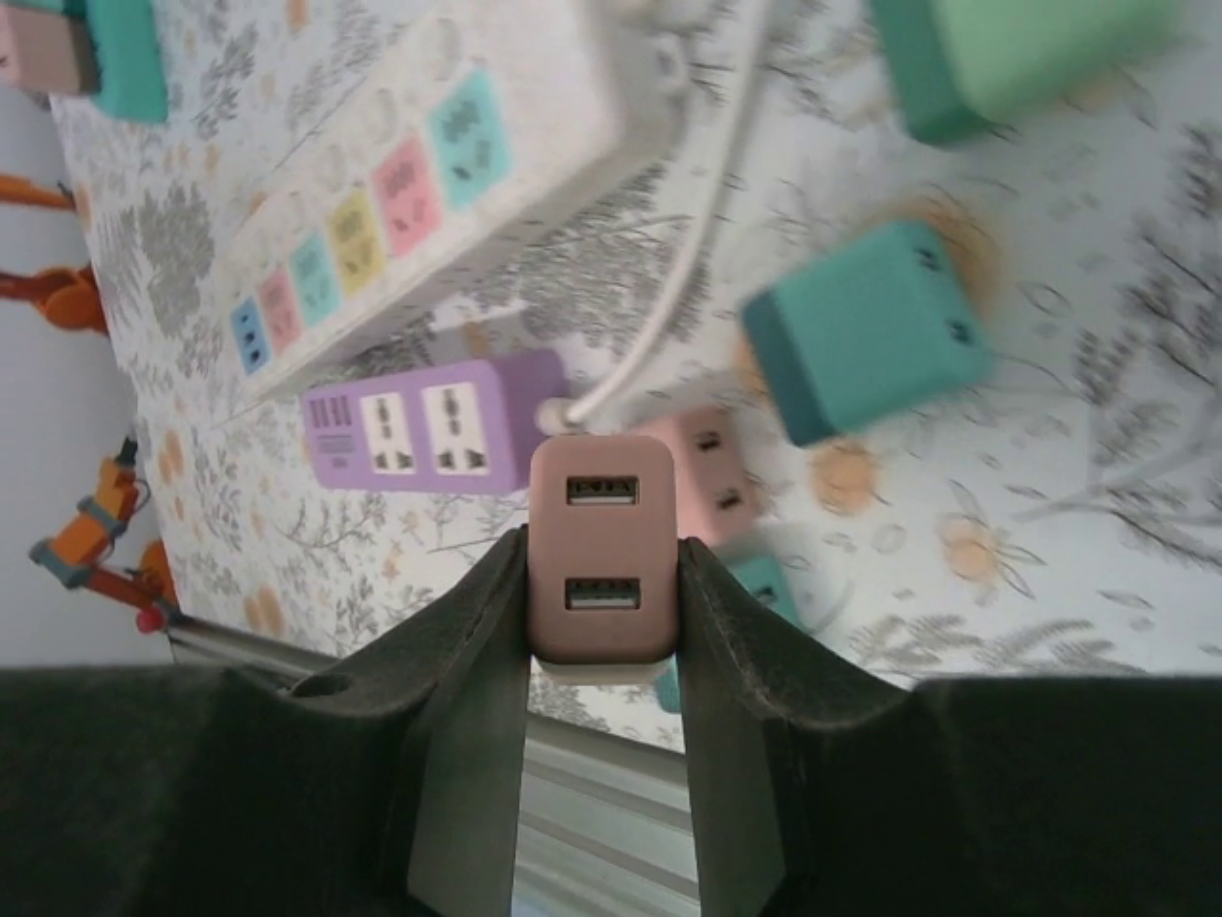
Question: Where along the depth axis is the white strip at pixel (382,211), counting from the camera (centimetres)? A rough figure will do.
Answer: 28 centimetres

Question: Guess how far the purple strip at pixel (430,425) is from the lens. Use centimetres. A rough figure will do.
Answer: 29 centimetres

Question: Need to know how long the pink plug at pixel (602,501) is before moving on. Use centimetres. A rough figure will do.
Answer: 4 centimetres

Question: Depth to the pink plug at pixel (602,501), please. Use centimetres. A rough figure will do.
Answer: 13 centimetres

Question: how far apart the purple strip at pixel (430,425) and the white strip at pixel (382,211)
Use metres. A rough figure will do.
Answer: 0.08 metres

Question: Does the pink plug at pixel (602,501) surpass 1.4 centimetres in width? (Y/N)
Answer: Y

